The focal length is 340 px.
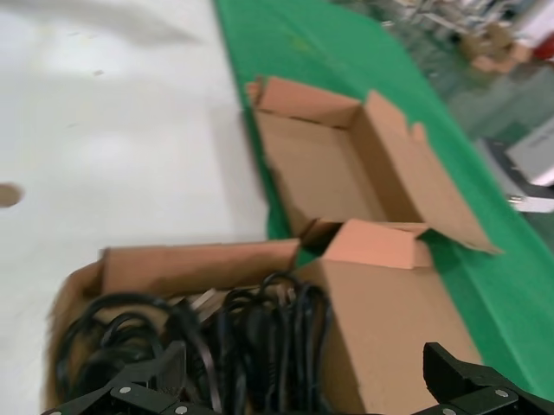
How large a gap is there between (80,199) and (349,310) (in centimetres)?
28.2

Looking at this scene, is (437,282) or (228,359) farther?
(437,282)

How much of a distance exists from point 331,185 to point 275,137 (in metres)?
0.10

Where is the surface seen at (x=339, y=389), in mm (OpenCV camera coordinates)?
(53, 158, 295)

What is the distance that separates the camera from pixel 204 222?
368 mm

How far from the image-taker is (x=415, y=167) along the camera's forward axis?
580 mm

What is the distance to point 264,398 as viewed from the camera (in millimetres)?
263

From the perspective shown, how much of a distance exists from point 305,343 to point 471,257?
36.0 centimetres

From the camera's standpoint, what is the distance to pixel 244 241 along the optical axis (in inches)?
14.79

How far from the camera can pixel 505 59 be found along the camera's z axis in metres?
4.35

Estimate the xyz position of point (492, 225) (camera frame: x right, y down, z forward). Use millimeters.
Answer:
(392, 29, 616)

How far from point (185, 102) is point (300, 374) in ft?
1.21

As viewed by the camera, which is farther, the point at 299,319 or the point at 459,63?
the point at 459,63

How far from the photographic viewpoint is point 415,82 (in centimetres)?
87.4

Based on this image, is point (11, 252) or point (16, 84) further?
point (16, 84)

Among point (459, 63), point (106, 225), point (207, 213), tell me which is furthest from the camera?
point (459, 63)

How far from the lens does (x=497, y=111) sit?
3.62 meters

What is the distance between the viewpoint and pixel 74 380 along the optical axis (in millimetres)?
214

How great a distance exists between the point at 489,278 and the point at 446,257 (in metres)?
0.09

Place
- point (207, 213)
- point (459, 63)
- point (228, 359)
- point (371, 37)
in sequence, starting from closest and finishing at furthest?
point (228, 359)
point (207, 213)
point (371, 37)
point (459, 63)

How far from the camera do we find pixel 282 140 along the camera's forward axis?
0.49 m

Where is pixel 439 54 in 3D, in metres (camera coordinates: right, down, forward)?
(1.916, -1.860, 4.011)

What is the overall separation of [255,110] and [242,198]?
167 mm
